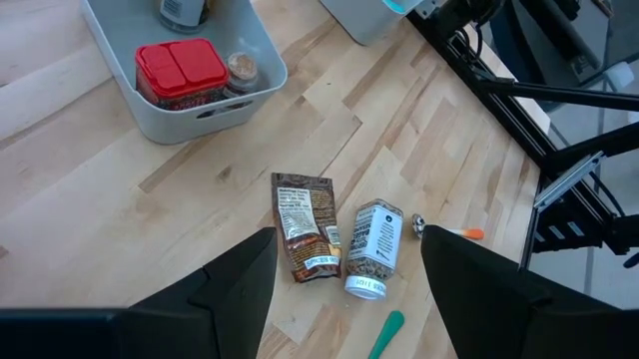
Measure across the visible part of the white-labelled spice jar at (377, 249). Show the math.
Real size ≈ 5.5 cm
Edges: (349, 244), (397, 254)
Apparent size = √((397 − 349)² + (254 − 244)²) = 49 px
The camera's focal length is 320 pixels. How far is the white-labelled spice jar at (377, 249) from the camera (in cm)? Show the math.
Distance from the camera = focal length × real size / apparent size = 320 × 5.5 / 49 = 35.9 cm
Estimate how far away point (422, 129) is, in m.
0.526
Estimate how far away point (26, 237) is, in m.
0.248
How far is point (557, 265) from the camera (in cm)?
198.4
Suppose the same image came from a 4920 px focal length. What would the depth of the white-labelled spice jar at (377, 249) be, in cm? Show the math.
Distance from the camera = focal length × real size / apparent size = 4920 × 5.5 / 49 = 552.2 cm
